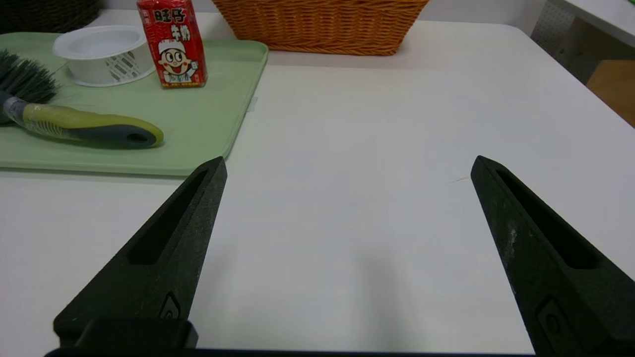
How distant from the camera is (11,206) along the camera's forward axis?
23.8 centimetres

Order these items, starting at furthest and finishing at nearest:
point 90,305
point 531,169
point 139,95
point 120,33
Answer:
point 120,33
point 139,95
point 531,169
point 90,305

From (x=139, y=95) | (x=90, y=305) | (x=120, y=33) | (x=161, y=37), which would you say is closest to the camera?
(x=90, y=305)

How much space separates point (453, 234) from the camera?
0.746ft

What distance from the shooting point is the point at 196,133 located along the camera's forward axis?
303mm

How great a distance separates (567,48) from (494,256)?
878 mm

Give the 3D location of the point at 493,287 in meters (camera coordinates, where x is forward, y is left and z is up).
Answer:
(0.198, -0.108, -0.066)

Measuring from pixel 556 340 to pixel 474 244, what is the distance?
0.159m

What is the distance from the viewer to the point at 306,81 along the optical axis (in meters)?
0.387

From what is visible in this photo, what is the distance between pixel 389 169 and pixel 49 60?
450 mm

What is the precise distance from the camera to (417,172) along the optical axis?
0.898 feet

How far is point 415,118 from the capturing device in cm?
33.4

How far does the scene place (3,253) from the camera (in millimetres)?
210

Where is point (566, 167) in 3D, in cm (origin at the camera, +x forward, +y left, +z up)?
(28.2, -21.8, 1.2)

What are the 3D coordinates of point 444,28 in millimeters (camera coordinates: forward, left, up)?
(530, -205, 252)

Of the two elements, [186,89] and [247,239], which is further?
[186,89]

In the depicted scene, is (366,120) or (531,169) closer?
(531,169)

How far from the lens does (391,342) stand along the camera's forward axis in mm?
174

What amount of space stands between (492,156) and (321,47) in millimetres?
270

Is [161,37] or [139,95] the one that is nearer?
[161,37]

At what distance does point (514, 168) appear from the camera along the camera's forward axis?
0.280 meters

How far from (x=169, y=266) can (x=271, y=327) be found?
124mm

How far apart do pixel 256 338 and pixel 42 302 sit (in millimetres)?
129
